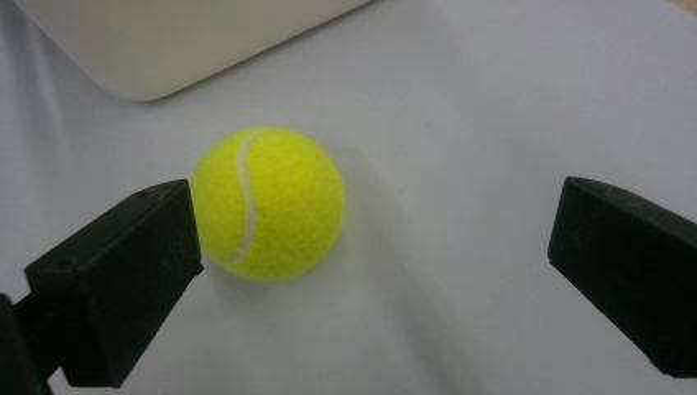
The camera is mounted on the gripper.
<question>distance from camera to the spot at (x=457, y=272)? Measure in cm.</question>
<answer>17.4</answer>
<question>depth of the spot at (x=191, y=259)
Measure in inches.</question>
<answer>3.4</answer>
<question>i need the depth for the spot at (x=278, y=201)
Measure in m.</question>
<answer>0.129</answer>
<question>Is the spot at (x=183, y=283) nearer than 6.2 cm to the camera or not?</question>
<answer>No.</answer>
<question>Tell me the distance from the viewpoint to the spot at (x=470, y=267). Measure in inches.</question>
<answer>6.9</answer>
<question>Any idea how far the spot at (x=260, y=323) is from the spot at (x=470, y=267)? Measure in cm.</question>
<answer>10.5</answer>
